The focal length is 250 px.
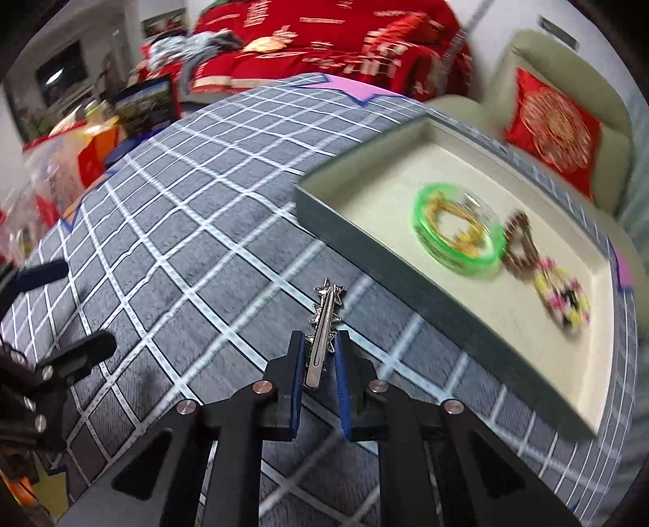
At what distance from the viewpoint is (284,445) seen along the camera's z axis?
103 millimetres

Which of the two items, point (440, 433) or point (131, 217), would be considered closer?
point (440, 433)

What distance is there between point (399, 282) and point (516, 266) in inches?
4.08

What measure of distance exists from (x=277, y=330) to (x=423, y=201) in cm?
13.3

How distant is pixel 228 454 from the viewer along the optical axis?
0.158ft

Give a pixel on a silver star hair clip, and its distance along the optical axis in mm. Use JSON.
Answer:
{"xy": [325, 320], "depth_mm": 131}

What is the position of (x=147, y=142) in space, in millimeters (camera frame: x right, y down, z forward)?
(-237, -188, 250)

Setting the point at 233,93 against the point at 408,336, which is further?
the point at 233,93

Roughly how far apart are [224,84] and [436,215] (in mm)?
1449

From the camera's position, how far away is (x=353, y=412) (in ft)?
0.227

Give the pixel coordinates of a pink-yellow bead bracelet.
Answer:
(564, 298)

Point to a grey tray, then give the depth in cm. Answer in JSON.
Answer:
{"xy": [365, 239], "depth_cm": 13.1}

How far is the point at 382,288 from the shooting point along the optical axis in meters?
0.147

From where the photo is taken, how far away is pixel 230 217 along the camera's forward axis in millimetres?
175

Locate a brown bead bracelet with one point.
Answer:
(521, 243)

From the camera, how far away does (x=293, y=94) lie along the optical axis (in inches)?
12.31

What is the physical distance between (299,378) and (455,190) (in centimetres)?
19.1

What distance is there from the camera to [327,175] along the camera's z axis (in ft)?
0.511

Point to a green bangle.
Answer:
(458, 235)

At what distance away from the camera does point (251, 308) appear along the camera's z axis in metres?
0.140

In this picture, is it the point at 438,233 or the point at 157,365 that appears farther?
the point at 438,233

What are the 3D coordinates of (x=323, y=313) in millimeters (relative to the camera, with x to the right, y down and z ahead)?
(3, 19, 134)
